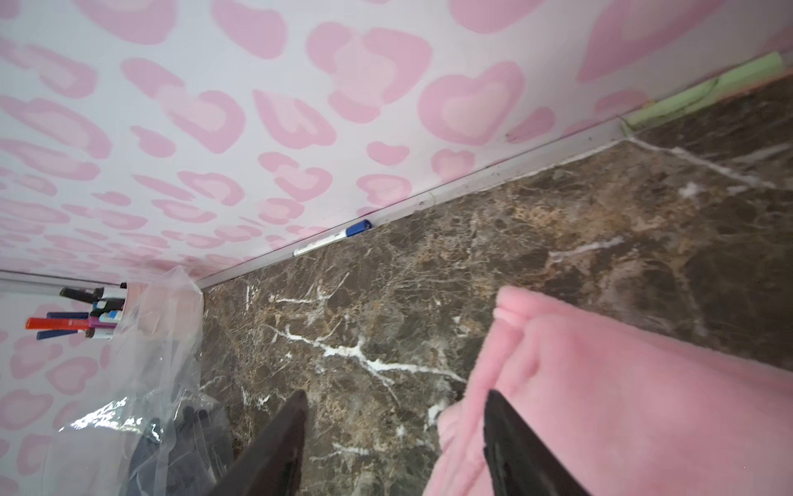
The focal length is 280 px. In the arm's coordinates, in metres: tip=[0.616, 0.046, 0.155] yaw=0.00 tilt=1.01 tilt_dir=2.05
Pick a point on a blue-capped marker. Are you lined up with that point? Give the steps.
Blue-capped marker: at (364, 224)
Where the gripper would land, going straight down: (507, 389)
Offset right in the image ≈ -0.140 m
Offset up in the image ≈ 0.159 m
Image right, in the arm's axes = (cos(yaw), sin(yaw)) = (cos(0.00), sin(0.00)) = (1.000, 0.000)
Image up, in the arm's axes = (-sin(yaw), cos(yaw)) = (0.000, 1.000)
Move = offset right · image right + offset up · image up = -0.140 · (1.000, 0.000) + 0.159 · (0.000, 1.000) = (-0.140, 0.159) m
New position = tip + move = (0.616, 0.046) + (-0.140, 0.159) = (0.476, 0.205) m
Distance to move = √((-0.140)² + 0.159²) = 0.212 m
Lined up (within 0.02 m)? 0.212 ≥ 0.02, so no
